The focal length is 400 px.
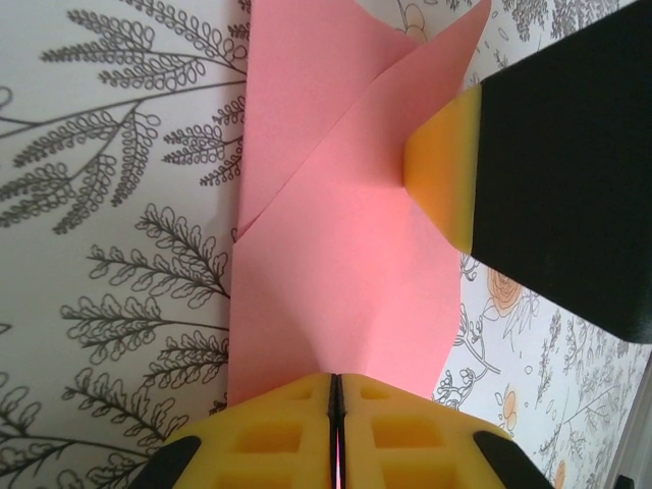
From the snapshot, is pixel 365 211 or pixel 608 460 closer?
pixel 365 211

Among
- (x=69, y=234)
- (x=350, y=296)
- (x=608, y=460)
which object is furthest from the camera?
(x=608, y=460)

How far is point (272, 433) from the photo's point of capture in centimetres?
7.0

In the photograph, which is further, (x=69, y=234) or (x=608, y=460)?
(x=608, y=460)

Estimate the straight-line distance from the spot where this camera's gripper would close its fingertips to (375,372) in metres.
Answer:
0.023

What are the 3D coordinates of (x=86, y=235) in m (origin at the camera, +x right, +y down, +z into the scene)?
(-0.040, -0.002, 0.064)

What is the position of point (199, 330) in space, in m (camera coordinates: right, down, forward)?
(-0.026, 0.017, 0.078)

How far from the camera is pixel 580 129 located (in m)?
0.066

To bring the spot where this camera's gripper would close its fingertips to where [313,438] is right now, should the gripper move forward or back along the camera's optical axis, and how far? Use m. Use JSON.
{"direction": "back", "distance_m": 0.031}

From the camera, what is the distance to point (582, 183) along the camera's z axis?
6.7 centimetres

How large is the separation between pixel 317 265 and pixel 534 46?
16.3cm

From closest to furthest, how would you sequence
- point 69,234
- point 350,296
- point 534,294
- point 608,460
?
point 69,234 → point 350,296 → point 534,294 → point 608,460

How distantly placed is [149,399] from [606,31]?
3.89 inches

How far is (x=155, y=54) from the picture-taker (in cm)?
7.0

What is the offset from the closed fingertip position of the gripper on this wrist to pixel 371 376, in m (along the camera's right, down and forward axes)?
(0.010, 0.003, 0.019)

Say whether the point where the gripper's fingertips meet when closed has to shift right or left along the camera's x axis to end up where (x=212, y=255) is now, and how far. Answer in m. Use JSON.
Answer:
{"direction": "left", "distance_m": 0.025}

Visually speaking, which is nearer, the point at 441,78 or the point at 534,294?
the point at 441,78

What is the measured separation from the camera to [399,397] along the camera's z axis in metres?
0.075

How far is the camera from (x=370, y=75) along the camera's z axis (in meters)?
0.103

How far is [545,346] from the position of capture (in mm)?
213

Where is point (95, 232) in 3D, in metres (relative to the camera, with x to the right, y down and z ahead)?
(-0.039, -0.002, 0.065)

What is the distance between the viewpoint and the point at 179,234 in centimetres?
7.4

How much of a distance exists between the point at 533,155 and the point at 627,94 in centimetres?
1.6

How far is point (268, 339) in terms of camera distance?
0.087 meters

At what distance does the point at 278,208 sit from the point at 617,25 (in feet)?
0.218
